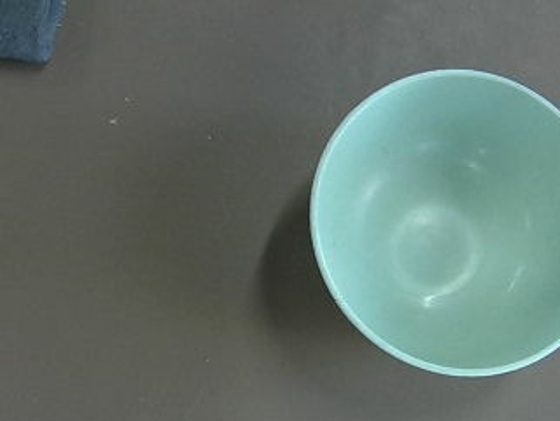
Estimate the distance from the camera to pixel (75, 385). Tell me briefly.
Answer:
Approximately 14.5 inches.
Roughly how far is pixel (331, 174) from pixel (75, 385) in the actual scene? Tell me briefly.
Answer:
About 6.0 inches, straight-line.
What's the depth of pixel (494, 11) in this frame? Answer in a sentence.
Answer:
Its depth is about 16.9 inches.
How much distance separates the camera from pixel (216, 275)? Tell me briefly.
Answer:
15.1 inches, roughly.
Pixel (197, 46) — depth? Tell me briefly.
Answer:
Approximately 16.1 inches.
How far does pixel (331, 174) lie from the point of view of this shot? Tell me briefly.
Answer:
Close to 13.8 inches.
